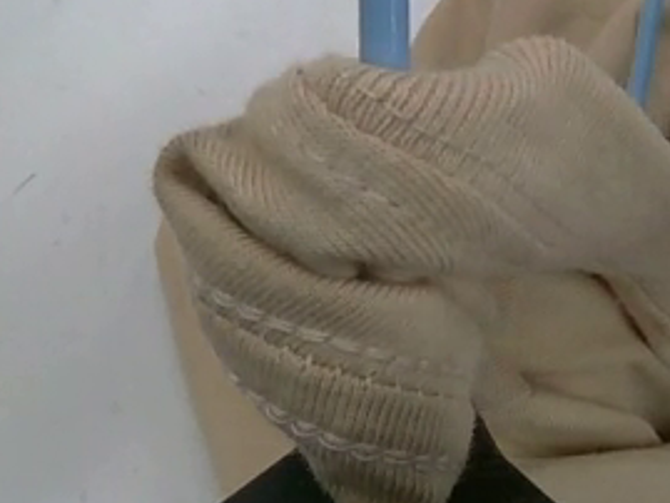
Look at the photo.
- the point at column 327, row 148 further from lens than the point at column 73, row 280
a: No
b: Yes
- a
- is the point at column 536, row 108 nearer to camera compared to the point at column 36, row 80
a: Yes
b: No
- a
- does the point at column 123, row 377 sit further than 0.7 meters away from the lens
a: Yes
b: No
- b
- How far does the point at column 110, row 372 lie from the point of view of this shot?
a: 0.352 meters
b: 1.419 meters
c: 2.847 meters
d: 0.707 meters
- a
- Measure the point at column 78, row 8 to the point at column 327, row 148, straight line.
a: 0.143 meters
b: 0.305 meters
- b
